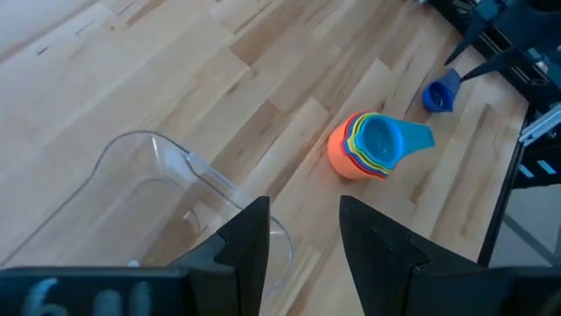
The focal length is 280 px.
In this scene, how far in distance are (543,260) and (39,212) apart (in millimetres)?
2441

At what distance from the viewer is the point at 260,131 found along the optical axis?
366 mm

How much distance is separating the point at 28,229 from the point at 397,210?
16.98 inches

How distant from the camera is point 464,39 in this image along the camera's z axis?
0.374 meters

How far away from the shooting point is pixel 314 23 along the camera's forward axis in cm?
43.7

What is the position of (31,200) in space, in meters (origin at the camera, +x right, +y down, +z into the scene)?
(-0.241, 0.039, 0.270)

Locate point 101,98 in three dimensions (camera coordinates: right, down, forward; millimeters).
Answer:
(-200, -68, 311)

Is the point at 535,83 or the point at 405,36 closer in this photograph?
the point at 405,36

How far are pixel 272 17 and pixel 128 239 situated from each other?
1.130 ft

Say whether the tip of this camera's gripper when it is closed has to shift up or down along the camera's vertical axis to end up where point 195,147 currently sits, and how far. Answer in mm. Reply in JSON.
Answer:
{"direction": "up", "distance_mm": 34}

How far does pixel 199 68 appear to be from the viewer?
35.8 centimetres

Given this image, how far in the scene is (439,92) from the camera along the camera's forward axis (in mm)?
478

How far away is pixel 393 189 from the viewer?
41.5cm

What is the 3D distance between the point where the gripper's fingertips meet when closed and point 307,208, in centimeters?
25.9

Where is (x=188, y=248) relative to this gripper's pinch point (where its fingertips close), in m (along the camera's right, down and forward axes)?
(-0.112, 0.077, 0.197)

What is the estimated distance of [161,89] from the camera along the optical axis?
1.102ft

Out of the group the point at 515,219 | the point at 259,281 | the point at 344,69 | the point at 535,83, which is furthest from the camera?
the point at 515,219

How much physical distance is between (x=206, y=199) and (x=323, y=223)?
0.151m

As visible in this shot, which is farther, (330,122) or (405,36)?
(405,36)

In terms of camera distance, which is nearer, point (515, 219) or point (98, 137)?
point (98, 137)

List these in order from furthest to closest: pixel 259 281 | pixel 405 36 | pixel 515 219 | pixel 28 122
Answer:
pixel 515 219
pixel 405 36
pixel 28 122
pixel 259 281

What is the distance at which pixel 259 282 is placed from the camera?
8.4 cm

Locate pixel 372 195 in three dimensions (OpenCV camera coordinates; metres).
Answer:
(0.127, 0.049, 0.401)

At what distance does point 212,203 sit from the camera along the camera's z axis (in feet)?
1.070

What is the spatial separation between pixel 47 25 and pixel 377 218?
1.310ft

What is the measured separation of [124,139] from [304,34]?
0.288m

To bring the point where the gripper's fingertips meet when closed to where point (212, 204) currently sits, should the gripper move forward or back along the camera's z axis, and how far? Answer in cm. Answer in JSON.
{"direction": "forward", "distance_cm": 21.6}
